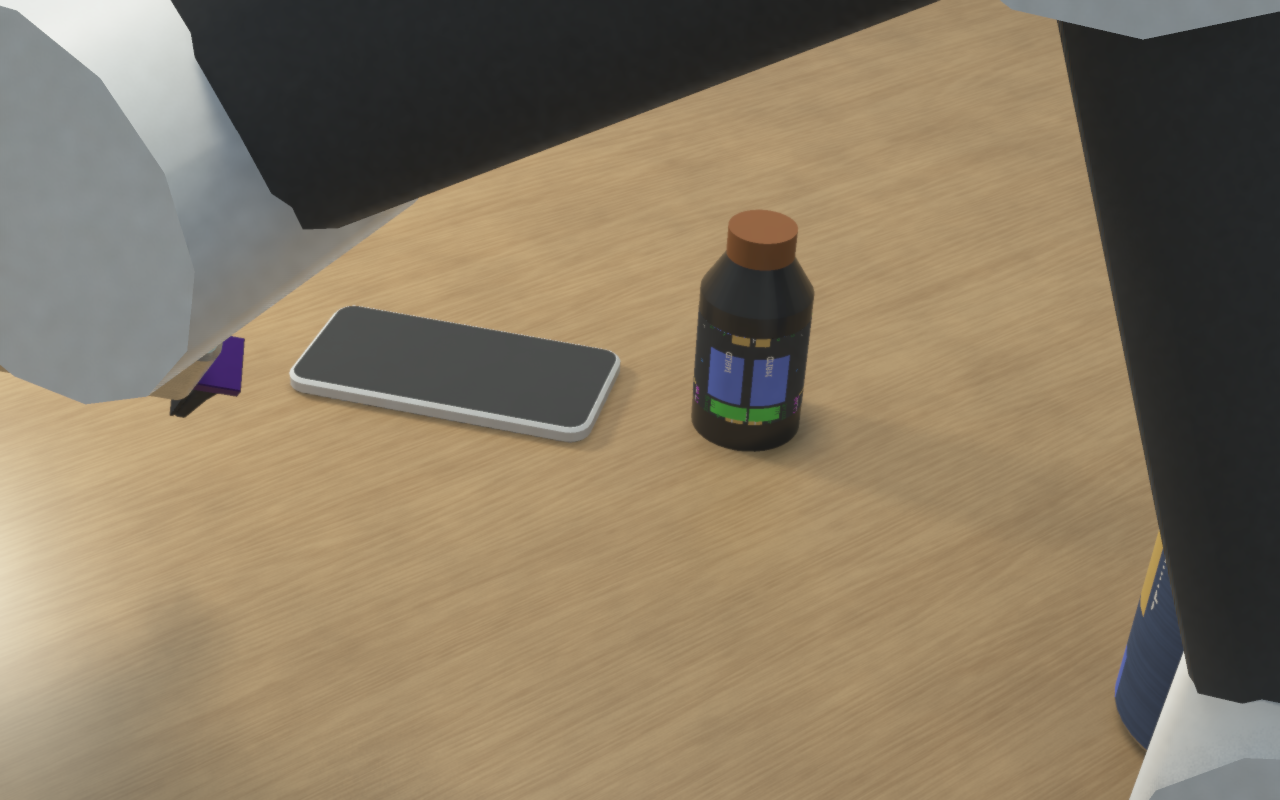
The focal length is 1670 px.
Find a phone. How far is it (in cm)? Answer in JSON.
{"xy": [458, 373], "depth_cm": 78.3}
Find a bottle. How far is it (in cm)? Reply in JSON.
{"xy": [752, 337], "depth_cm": 72.0}
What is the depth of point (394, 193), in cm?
40.3
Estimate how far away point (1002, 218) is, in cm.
94.7
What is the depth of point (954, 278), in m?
0.890
